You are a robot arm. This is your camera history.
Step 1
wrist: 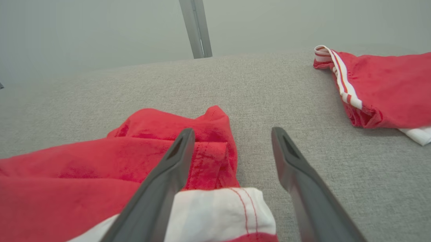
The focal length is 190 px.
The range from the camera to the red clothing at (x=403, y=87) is nineteen centimetres.
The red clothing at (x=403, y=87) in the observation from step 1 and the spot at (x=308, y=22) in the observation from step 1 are forty-six centimetres apart.
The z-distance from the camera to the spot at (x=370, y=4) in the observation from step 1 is fifty-one centimetres.
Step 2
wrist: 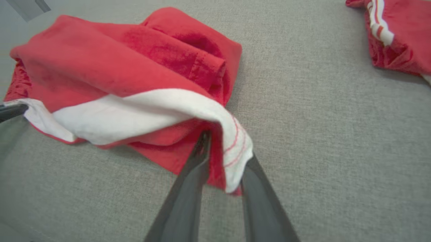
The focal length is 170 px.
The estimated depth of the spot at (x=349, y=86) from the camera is fifteen centimetres.
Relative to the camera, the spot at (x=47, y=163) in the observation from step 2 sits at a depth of sixteen centimetres.
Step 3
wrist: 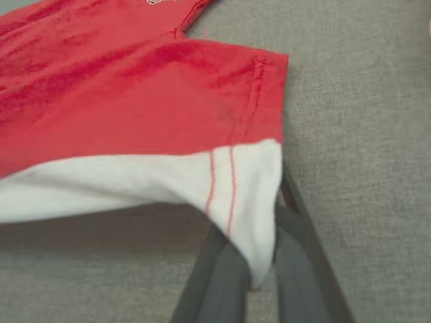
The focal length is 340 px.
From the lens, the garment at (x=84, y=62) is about twenty-three centimetres away.
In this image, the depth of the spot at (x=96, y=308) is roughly seventeen centimetres.
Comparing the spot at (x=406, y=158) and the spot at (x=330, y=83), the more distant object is the spot at (x=330, y=83).
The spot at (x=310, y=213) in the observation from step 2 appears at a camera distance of eleven centimetres.
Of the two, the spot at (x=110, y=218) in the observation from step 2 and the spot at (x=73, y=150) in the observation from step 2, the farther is the spot at (x=73, y=150) in the observation from step 2.
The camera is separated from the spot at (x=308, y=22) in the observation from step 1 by fifty-six centimetres.
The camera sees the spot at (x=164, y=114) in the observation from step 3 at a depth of eighteen centimetres.
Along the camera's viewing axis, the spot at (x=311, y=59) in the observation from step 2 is seventeen centimetres out.
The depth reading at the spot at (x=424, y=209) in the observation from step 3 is thirteen centimetres.
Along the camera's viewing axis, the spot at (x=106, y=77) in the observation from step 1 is thirty-eight centimetres out.
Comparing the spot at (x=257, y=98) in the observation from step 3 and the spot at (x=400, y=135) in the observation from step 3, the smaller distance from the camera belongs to the spot at (x=400, y=135) in the observation from step 3.
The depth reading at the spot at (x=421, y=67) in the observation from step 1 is twenty-two centimetres.
